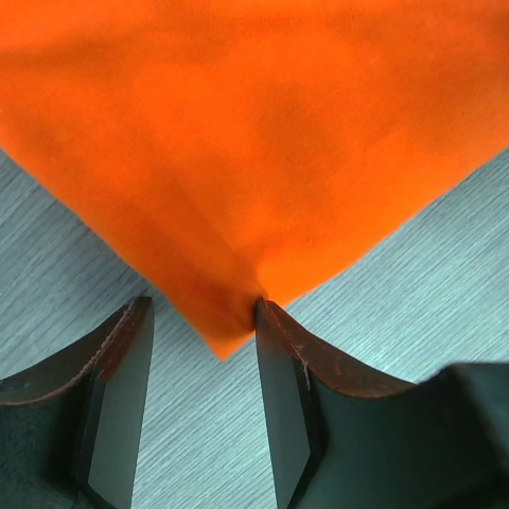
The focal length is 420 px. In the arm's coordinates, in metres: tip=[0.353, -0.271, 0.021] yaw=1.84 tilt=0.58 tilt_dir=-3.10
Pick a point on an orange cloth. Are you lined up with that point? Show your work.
Orange cloth: pixel (243, 143)
Going straight down, the gripper lands at: (201, 305)
Offset right in the image ≈ 0.013 m
Offset up in the image ≈ 0.057 m
Image right, in the arm's axes = (cos(yaw), sin(yaw)) = (cos(1.84), sin(1.84)) = (-0.266, 0.964)
Image up, in the arm's axes = (-sin(yaw), cos(yaw)) = (-0.964, -0.266)
Move = offset right × image right + offset up × image up = 0.013 × (-0.266, 0.964) + 0.057 × (-0.964, -0.266) = (-0.058, -0.003) m
Target = tip + move = (0.353, -0.271) + (-0.058, -0.003) = (0.295, -0.274) m
Length of the move = √((-0.058)² + (-0.003)²) = 0.058 m
Lined up (within 0.02 m)? 0.058 ≥ 0.02, so no
